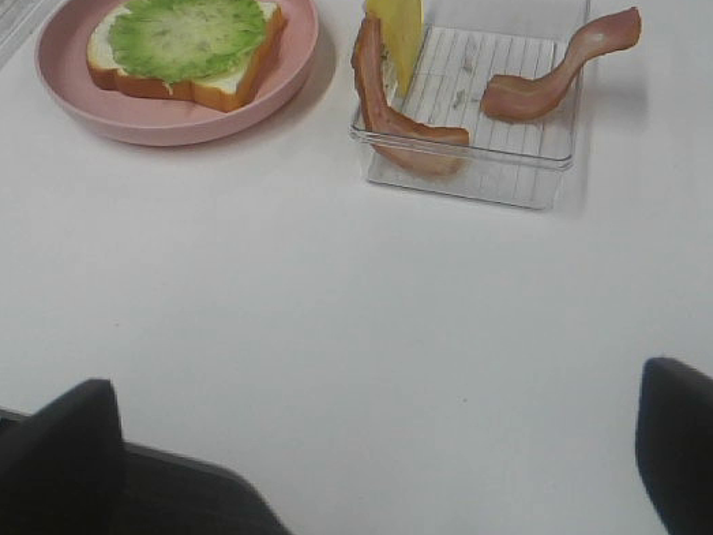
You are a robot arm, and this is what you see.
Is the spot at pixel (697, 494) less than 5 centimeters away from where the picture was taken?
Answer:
Nope.
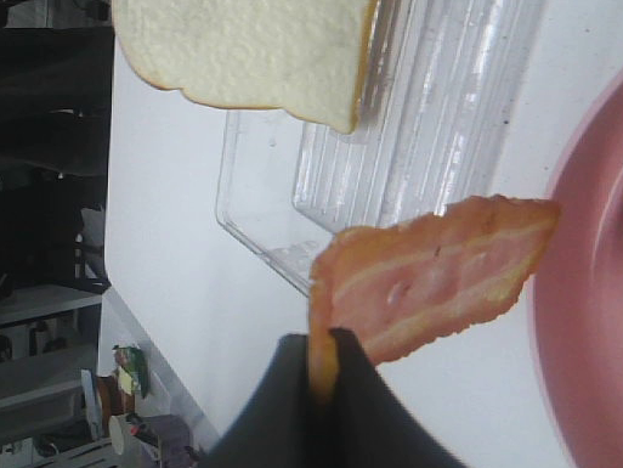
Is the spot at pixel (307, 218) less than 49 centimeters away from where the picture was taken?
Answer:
Yep.
